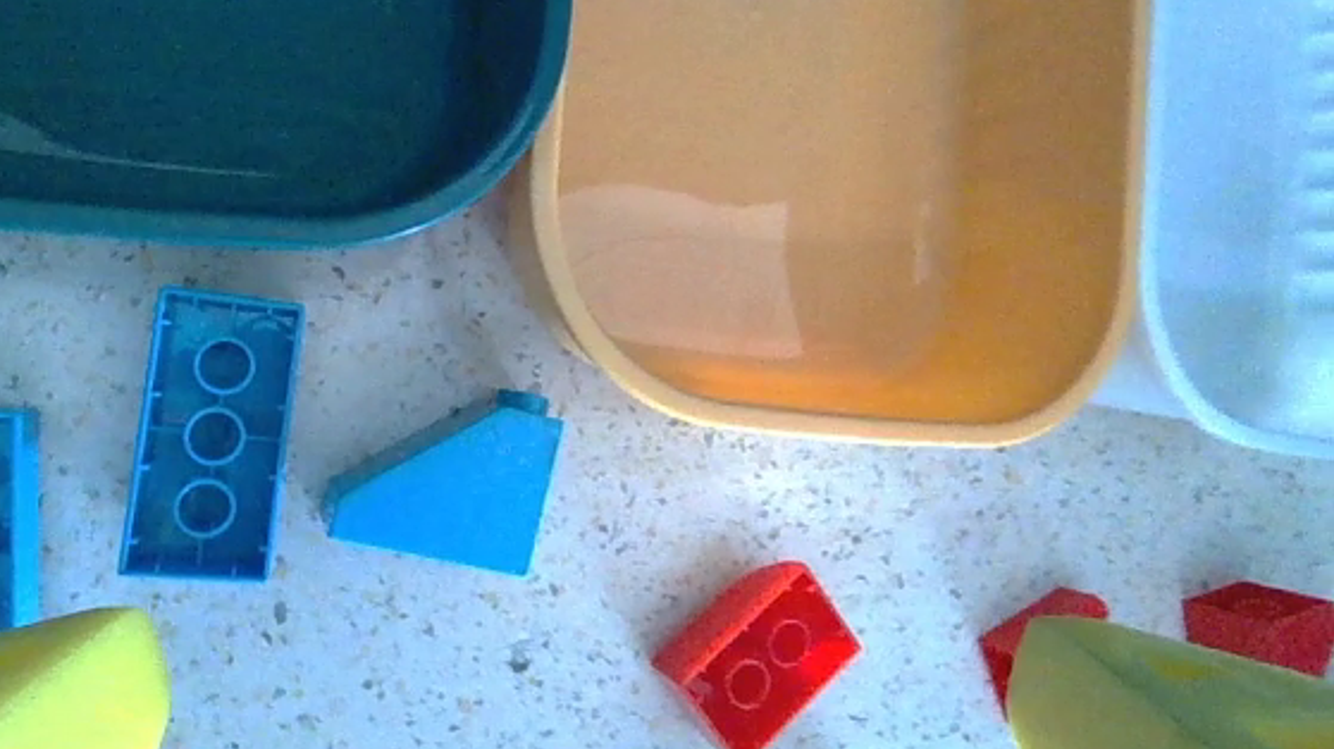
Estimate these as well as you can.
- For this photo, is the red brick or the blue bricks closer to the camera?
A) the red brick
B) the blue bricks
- B)
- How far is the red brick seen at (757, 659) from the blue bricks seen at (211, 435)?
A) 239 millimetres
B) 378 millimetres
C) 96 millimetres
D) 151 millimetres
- D)
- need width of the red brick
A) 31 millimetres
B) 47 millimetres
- B)
